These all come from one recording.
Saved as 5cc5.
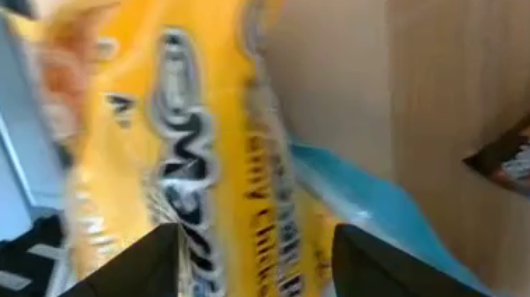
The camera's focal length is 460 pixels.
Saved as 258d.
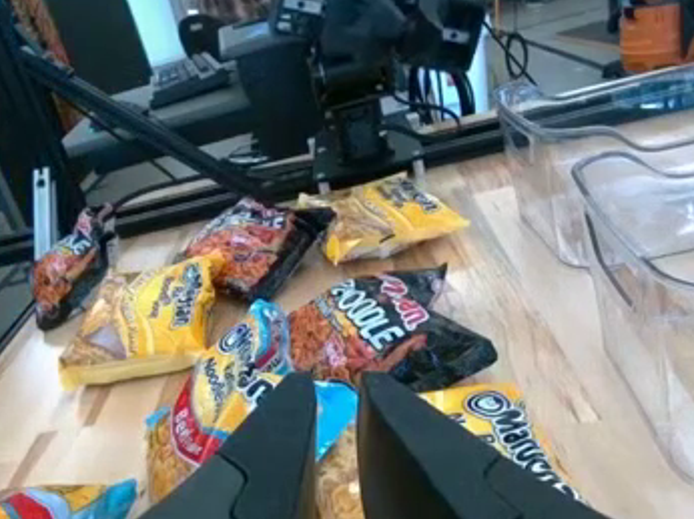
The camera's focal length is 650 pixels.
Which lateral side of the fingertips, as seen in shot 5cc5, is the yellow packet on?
Left.
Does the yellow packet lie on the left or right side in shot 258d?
Left.
